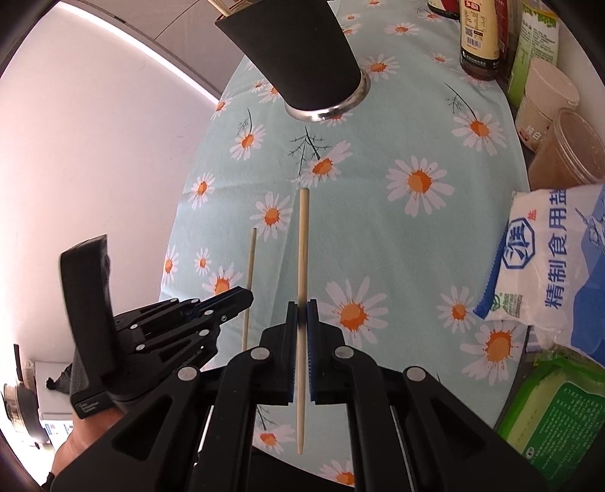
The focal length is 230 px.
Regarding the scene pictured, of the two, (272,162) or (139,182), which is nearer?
(272,162)

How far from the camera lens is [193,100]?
50.08 inches

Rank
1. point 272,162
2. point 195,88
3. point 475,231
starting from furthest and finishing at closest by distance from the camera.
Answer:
point 195,88 > point 272,162 > point 475,231

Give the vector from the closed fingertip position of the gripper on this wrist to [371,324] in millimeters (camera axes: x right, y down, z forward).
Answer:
(59, 24, 51)

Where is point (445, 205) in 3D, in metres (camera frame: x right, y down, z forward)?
(0.124, -0.039, 0.167)

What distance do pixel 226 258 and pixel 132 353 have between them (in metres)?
0.17

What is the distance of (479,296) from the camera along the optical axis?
5.59 inches

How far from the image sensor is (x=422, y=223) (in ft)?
0.57

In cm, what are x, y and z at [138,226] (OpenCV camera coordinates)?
(-99.7, -15.4, 117.8)

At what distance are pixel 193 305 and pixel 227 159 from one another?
0.22 m

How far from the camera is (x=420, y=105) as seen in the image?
0.19 m

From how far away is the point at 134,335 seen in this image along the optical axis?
132mm

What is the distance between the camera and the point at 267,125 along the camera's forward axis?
0.28m

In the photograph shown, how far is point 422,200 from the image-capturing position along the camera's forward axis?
17.8cm

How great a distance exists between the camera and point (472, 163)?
158 mm

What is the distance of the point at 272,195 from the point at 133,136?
1.37 meters

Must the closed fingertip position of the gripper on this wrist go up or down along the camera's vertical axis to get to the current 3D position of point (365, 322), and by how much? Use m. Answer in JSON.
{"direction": "down", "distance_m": 0.023}

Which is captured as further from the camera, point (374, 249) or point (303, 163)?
point (303, 163)

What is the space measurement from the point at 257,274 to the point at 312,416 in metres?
0.16

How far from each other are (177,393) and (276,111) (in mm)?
332

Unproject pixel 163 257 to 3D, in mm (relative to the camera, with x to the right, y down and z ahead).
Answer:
(-919, 39, 1378)

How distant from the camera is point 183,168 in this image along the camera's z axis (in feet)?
4.55

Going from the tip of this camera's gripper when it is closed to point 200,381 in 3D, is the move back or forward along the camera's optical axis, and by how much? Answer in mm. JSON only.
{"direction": "back", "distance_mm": 66}

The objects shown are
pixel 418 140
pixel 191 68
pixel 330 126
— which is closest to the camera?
pixel 418 140

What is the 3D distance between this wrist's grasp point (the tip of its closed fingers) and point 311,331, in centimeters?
3.8

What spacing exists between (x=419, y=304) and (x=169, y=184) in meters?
1.57

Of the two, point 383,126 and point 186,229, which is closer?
point 383,126
